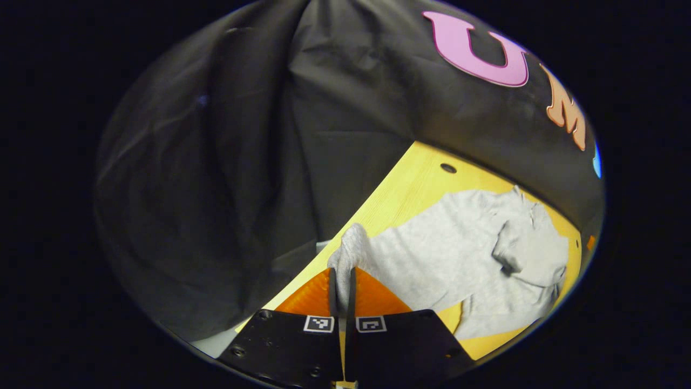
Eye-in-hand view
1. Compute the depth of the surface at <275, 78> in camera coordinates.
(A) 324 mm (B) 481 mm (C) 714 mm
A
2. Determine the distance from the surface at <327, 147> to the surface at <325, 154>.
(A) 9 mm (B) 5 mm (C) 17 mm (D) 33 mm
D
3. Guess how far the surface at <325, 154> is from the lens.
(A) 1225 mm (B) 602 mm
B
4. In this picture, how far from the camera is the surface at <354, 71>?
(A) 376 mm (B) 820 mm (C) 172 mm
A
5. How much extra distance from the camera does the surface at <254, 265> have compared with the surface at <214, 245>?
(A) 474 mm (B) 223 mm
B
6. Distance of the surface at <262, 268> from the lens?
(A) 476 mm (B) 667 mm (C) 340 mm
B
